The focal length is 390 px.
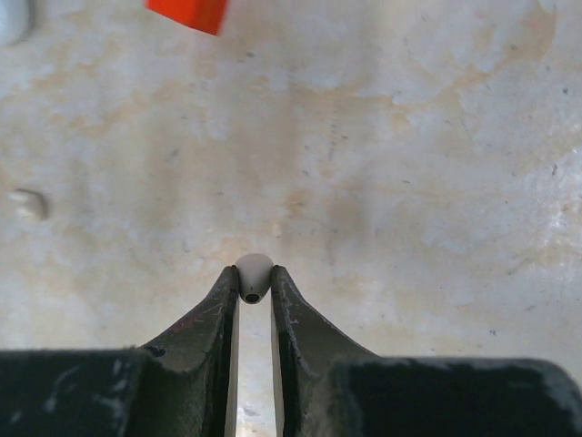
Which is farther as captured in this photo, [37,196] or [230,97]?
[37,196]

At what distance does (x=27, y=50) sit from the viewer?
225mm

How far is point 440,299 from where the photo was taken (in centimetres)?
18.1

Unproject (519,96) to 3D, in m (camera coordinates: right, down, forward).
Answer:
(0.086, -0.046, 0.153)

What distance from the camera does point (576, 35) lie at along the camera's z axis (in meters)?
0.144

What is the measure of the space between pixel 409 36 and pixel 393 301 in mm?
116

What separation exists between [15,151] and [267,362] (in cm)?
21.2

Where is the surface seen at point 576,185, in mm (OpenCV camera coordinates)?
(108, -13, 154)

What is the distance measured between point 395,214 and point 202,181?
99 mm

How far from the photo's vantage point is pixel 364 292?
0.192 m

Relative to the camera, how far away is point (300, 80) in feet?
0.585

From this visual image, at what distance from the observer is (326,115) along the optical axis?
0.584ft

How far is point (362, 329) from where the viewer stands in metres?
0.197

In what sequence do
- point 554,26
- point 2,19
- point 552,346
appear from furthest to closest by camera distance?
point 2,19
point 552,346
point 554,26

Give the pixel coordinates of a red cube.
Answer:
(186, 12)

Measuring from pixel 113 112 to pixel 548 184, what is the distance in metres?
0.213

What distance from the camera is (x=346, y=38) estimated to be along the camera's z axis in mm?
168

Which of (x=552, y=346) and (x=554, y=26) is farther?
(x=552, y=346)
